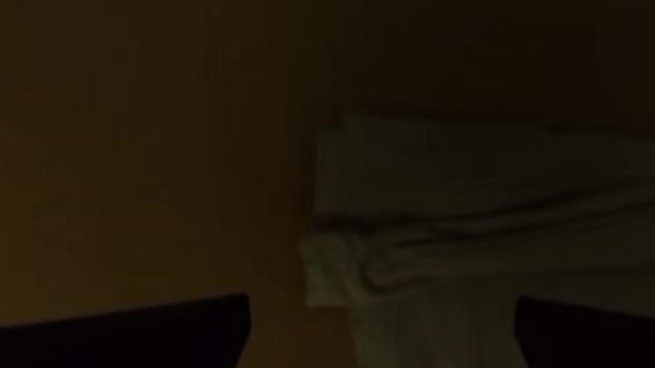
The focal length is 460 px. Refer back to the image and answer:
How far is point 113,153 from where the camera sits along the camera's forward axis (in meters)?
0.245

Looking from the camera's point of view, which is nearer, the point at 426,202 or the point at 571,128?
the point at 426,202

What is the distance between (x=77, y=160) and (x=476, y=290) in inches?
9.42

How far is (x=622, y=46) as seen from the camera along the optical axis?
33.5cm

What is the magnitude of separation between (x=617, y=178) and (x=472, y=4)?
0.172 meters

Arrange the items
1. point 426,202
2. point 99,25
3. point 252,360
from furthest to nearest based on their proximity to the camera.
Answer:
1. point 99,25
2. point 426,202
3. point 252,360

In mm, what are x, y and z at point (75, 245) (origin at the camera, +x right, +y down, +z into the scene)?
(-139, 33, 222)

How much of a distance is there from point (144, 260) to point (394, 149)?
15.2 centimetres

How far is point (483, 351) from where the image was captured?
0.218m

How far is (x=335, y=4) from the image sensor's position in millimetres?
306

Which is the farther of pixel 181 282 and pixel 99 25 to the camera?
pixel 99 25

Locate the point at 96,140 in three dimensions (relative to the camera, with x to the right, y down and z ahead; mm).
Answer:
(-138, -26, 247)

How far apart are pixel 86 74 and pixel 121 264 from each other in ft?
0.428

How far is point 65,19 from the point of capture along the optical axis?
0.919 ft

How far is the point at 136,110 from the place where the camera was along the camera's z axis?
10.13 inches

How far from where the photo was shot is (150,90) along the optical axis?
0.864 feet

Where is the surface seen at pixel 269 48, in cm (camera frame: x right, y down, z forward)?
(-3.9, -8.7, 28.5)

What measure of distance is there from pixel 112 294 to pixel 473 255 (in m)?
0.195

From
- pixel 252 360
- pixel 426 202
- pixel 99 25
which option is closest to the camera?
pixel 252 360

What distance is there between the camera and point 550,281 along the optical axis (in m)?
0.237

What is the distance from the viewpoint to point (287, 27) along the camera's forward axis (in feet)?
0.963

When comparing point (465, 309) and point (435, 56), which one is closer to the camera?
point (465, 309)

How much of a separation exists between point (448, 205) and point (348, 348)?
0.097 metres
